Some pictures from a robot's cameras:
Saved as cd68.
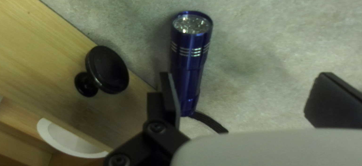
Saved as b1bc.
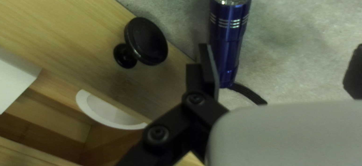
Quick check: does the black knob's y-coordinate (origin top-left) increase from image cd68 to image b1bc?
no
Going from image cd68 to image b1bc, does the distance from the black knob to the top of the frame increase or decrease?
decrease
